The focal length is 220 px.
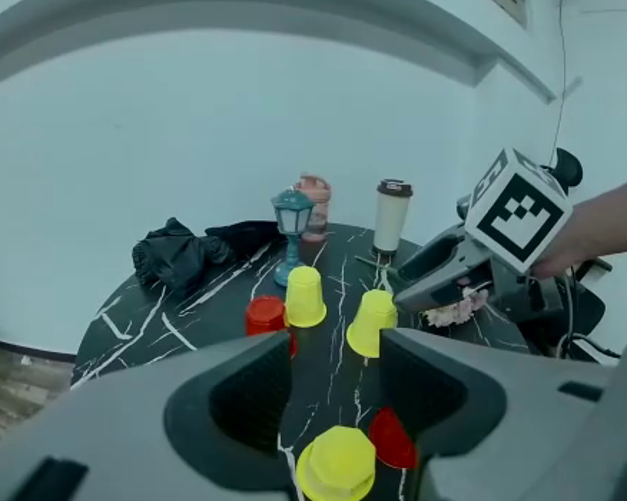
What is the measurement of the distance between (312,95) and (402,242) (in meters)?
0.536

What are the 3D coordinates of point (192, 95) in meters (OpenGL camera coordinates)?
(-0.353, 0.428, -0.481)

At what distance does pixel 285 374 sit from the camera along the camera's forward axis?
4.27 inches

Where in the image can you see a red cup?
(392, 440)

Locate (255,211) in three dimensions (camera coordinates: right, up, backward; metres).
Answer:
(-0.193, 0.128, -0.697)

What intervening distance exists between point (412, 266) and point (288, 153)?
0.533m

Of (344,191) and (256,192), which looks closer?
(256,192)

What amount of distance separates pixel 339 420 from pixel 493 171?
11.83 inches

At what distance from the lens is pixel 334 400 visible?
0.237 metres

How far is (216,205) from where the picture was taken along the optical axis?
25.75 inches

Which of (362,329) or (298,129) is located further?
(298,129)

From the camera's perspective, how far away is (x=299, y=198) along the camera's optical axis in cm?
36.6

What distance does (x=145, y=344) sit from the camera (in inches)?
11.02

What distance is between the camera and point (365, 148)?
0.687m

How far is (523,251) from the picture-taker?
4.92 inches

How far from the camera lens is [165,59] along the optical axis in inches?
15.99

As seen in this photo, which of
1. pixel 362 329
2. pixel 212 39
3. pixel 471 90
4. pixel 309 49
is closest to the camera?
pixel 362 329

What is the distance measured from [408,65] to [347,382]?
93.8cm

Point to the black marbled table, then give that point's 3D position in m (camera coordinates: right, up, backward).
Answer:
(192, 292), at (-0.234, -0.085, -0.395)
